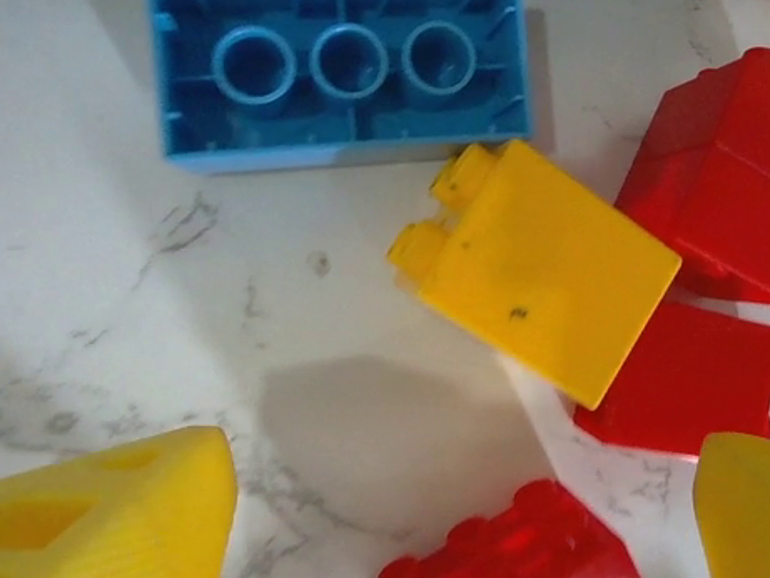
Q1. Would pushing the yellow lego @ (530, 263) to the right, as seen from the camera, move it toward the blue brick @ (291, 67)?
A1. No.

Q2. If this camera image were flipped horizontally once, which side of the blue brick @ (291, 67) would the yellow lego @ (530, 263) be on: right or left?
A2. Left.

